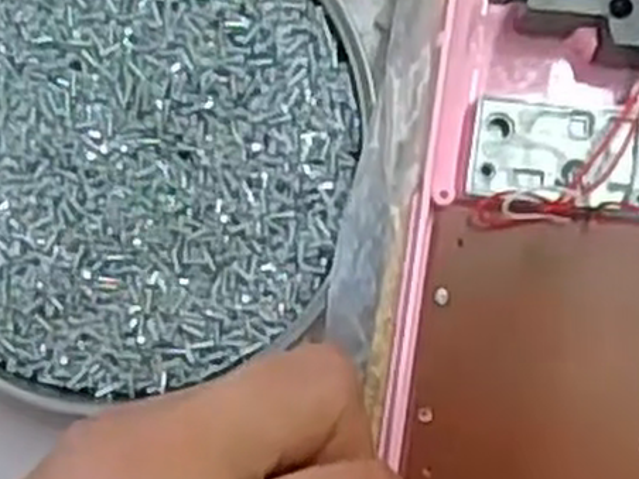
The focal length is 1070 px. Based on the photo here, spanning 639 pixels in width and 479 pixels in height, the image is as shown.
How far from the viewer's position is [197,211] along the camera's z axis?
0.28m

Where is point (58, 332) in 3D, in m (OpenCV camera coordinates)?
(-0.069, 0.025, 0.281)

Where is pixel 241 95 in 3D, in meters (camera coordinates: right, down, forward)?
(-0.021, -0.038, 0.285)

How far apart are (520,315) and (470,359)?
1.6cm

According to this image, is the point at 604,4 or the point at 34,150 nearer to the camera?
the point at 604,4

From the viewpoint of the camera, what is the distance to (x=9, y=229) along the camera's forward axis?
27.8cm

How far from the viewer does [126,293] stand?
0.925 ft

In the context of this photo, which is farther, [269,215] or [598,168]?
[269,215]

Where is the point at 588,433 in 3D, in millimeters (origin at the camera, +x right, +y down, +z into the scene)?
(64, 46, 257)

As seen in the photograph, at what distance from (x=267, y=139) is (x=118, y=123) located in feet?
0.13

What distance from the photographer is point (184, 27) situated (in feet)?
0.94

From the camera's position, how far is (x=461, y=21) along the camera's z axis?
0.27m

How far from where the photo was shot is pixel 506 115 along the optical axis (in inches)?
10.16

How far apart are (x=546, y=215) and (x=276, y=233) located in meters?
0.07

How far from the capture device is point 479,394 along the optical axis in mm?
259

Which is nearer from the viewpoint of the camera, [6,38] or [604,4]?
[604,4]

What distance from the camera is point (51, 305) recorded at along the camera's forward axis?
0.28 m

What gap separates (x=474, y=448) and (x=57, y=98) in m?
0.14

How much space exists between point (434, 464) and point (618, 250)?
0.07 metres

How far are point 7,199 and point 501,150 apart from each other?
12.6 cm

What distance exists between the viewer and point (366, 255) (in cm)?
26.3
